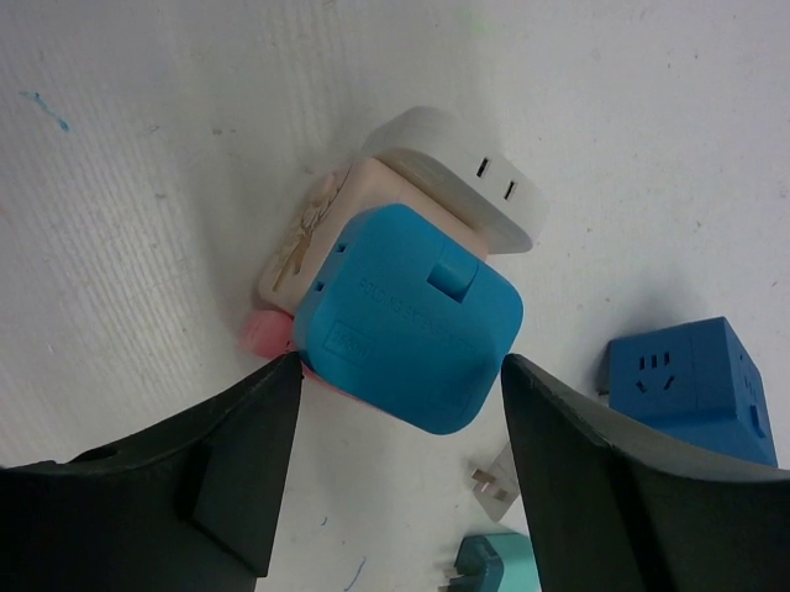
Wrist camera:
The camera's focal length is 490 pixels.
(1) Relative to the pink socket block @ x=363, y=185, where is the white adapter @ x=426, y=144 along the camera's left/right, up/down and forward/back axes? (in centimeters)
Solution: 2 cm to the right / 1 cm up / 1 cm back
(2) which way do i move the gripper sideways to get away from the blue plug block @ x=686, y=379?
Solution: left
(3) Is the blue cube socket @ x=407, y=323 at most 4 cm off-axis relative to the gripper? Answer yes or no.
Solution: yes
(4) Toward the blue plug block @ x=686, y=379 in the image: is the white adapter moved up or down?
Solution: down
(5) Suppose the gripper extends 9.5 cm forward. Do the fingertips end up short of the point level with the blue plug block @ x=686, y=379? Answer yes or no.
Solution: no
